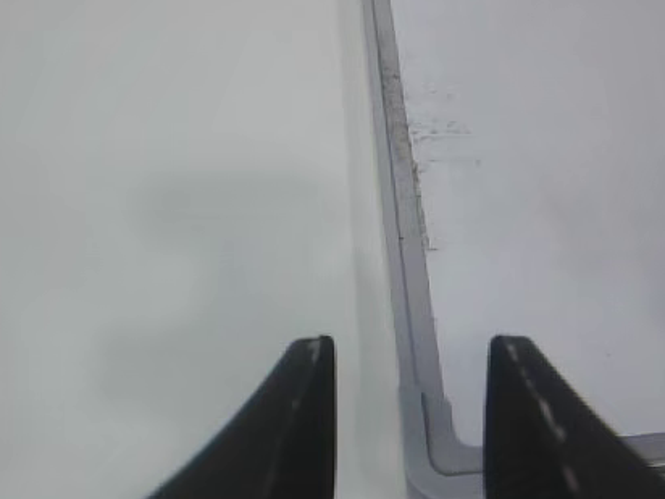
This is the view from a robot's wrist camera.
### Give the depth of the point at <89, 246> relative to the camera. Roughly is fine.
Approximately 16 inches

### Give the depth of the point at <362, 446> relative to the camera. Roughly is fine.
Approximately 13 inches

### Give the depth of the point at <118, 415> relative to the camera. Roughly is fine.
Approximately 14 inches

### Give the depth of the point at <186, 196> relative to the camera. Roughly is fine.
Approximately 16 inches

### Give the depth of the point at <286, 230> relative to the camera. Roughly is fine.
Approximately 15 inches

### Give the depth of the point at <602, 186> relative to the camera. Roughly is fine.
Approximately 15 inches

